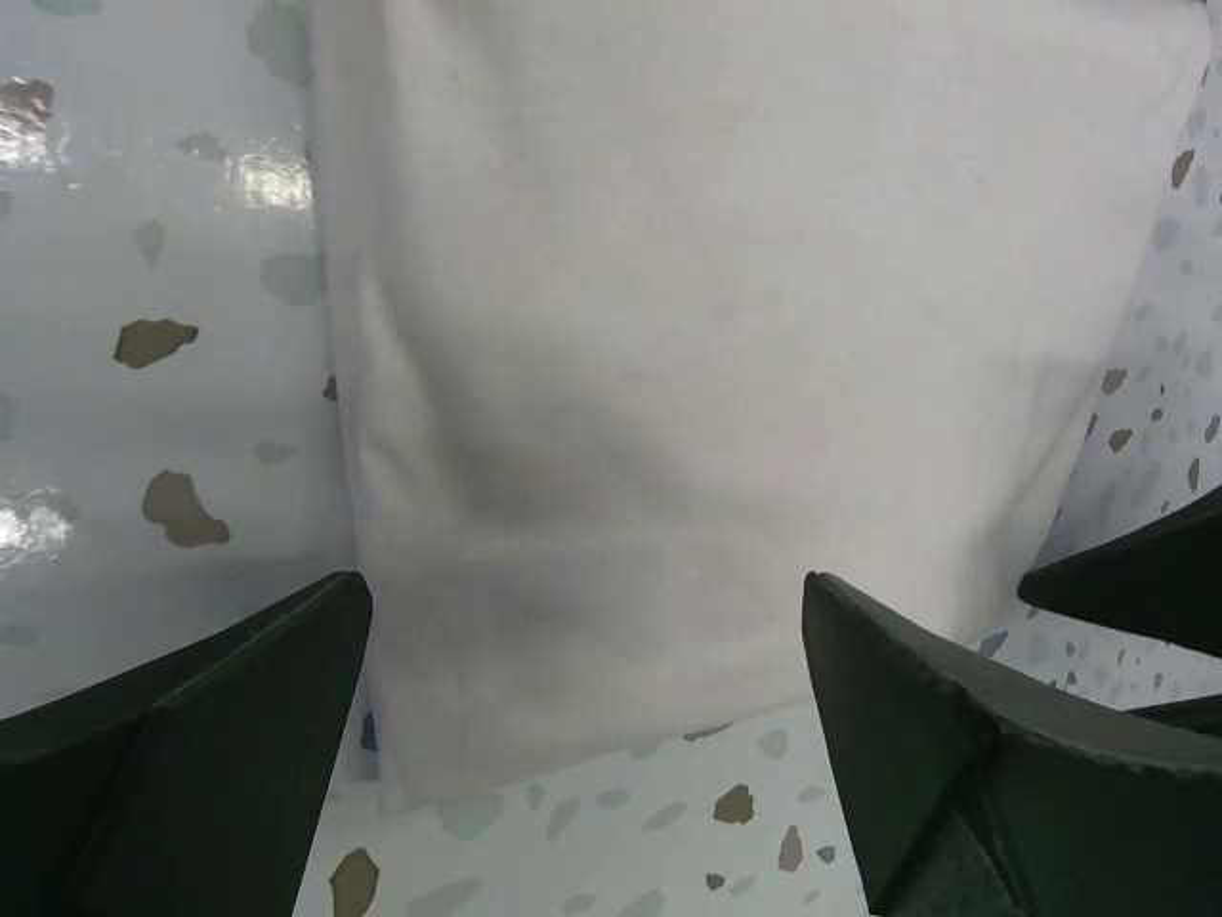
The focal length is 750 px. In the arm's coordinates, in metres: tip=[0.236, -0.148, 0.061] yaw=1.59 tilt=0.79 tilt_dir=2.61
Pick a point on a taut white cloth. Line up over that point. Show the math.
Taut white cloth: at (728, 297)
Going straight down, the gripper lands at: (504, 531)
Offset right in the image ≈ 0.055 m
Offset up in the image ≈ 0.058 m
Image right, in the arm's axes = (cos(yaw), sin(yaw)) = (cos(1.59), sin(1.59)) = (-0.019, 1.000)
Image up, in the arm's axes = (-sin(yaw), cos(yaw)) = (-1.000, -0.019)
Move = offset right · image right + offset up · image up = 0.055 · (-0.019, 1.000) + 0.058 · (-1.000, -0.019) = (-0.059, 0.054) m
Target = tip + move = (0.236, -0.148) + (-0.059, 0.054) = (0.177, -0.094) m
Distance to move = √((-0.059)² + 0.054²) = 0.080 m
Lined up before the move (within 0.02 m)? 0.080 ≥ 0.02, so no
